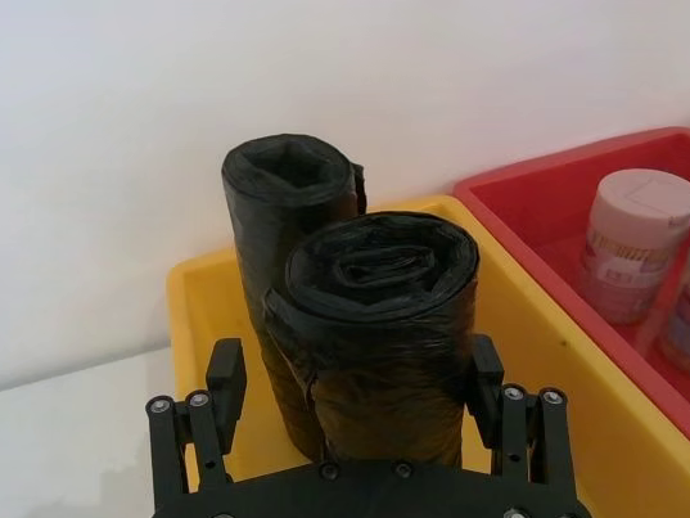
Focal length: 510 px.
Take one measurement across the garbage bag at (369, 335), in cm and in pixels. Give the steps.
Real size: about 5.8 cm
Opposite edges: (268, 329), (470, 341)
Size in pixels = sqrt((470 - 268)^2 + (341 - 329)^2) = 202 px
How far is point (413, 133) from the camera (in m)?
0.30
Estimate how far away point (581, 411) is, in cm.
22.5
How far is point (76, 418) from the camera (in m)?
0.31
